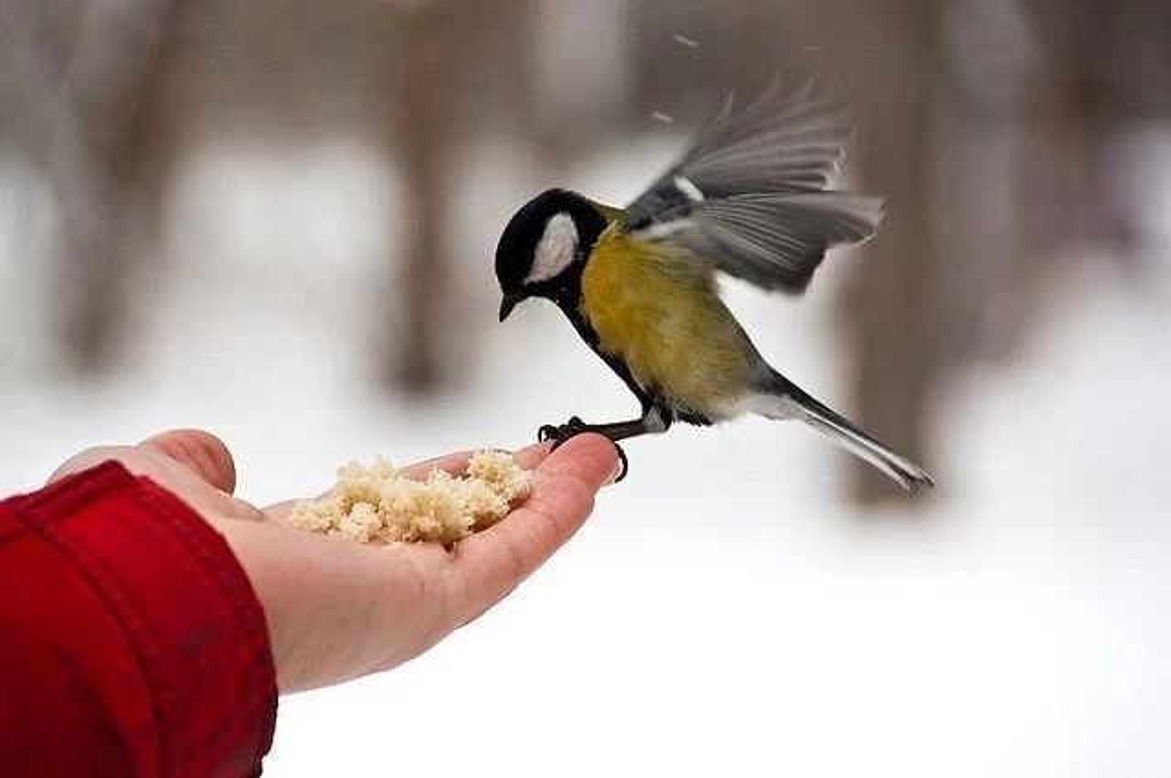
Q: From the camera, how far is the bread crumb located at (416, 502)? I need it in mm. No need to be exact. Reply in plain English.
A: The range from the camera to the bread crumb located at (416, 502) is 561 mm.
Q: longest dimension the bread crumb located at (416, 502)
I need it in mm. No need to be exact. Reply in plain English.
A: Along its longest axis, the bread crumb located at (416, 502) measures 62 mm.
